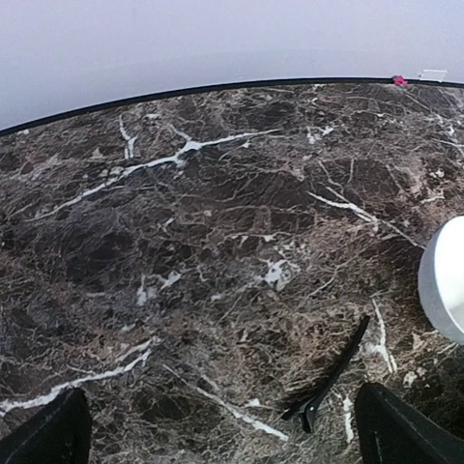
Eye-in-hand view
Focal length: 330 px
Nearer to the end effector: the slim black hair clip seen at x=330, y=377 or the white bowl seen at x=457, y=261? Answer in a sentence.
Relative to the fingertips, the closer of the white bowl seen at x=457, y=261 and the slim black hair clip seen at x=330, y=377 is the slim black hair clip.

